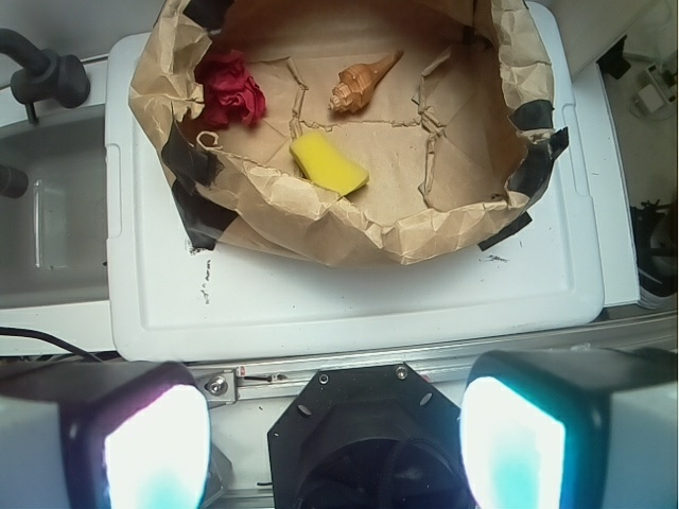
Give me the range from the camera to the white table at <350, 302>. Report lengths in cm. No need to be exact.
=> 28 cm
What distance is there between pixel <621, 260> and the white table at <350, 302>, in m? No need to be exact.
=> 0.24 m
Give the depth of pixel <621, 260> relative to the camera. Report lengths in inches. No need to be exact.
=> 11 in
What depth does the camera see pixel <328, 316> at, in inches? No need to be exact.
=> 11 in
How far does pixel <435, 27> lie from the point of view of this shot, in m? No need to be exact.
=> 0.29 m
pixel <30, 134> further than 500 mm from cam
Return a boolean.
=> false
